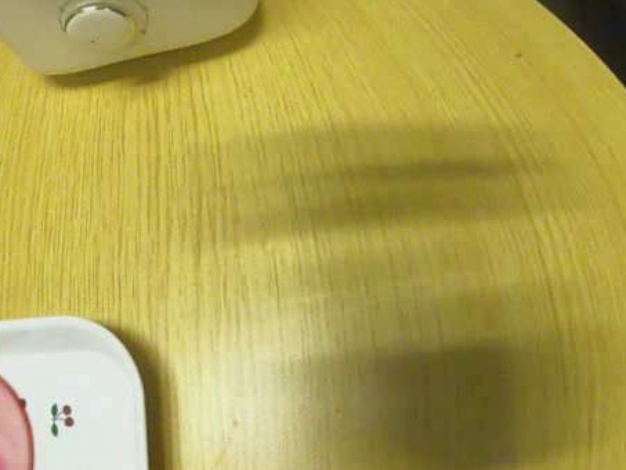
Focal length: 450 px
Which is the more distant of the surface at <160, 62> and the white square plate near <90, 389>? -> the surface at <160, 62>
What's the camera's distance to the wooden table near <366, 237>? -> 157 millimeters
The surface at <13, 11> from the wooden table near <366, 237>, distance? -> 187 millimeters
